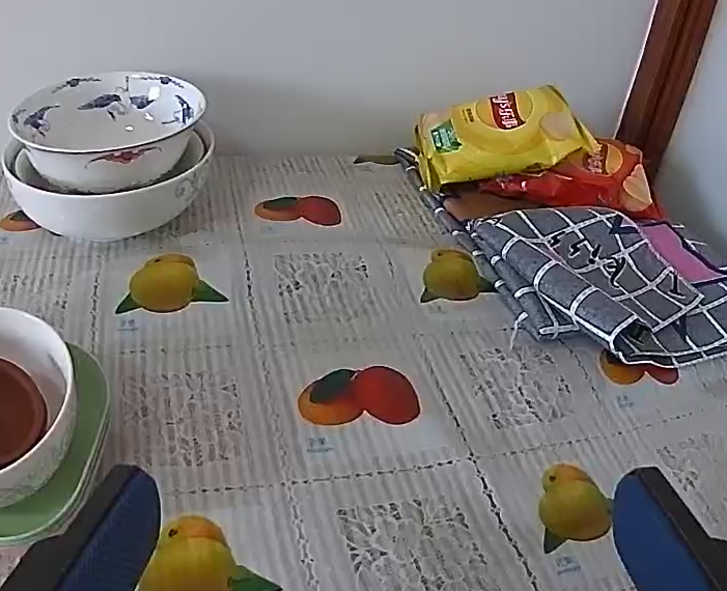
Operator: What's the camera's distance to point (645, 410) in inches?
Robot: ~18.5 in
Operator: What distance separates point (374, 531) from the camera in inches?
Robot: ~14.1 in
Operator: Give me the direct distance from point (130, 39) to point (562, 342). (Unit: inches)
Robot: ~20.1 in
